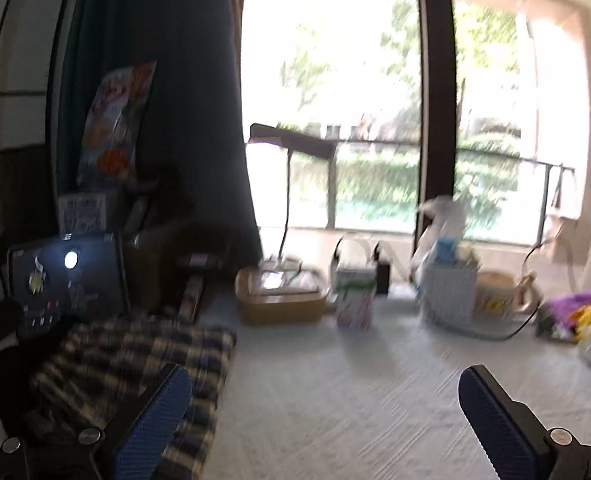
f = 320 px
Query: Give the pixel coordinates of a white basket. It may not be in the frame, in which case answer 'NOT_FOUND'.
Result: (451,292)
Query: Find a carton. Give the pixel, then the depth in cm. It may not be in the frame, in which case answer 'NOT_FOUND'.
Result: (354,302), 51.6 centimeters
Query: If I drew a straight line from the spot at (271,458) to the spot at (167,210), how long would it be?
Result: 53.5 centimeters
